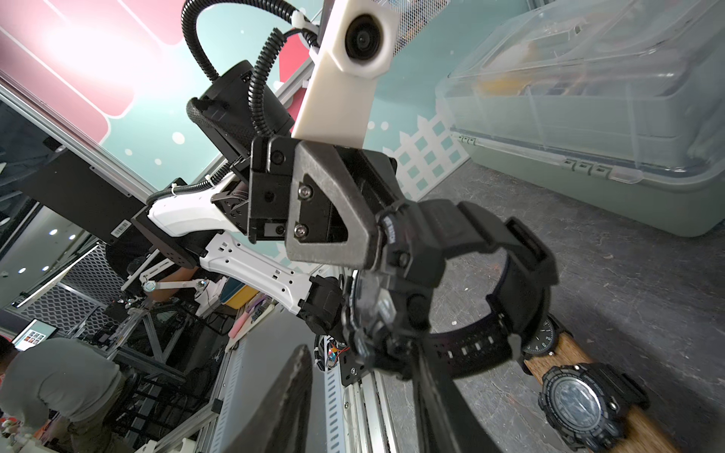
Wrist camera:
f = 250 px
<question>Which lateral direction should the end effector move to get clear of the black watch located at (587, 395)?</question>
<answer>Left</answer>
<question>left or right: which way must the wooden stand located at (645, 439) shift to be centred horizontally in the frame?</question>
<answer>Left</answer>
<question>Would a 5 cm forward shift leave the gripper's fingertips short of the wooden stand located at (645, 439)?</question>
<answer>No</answer>
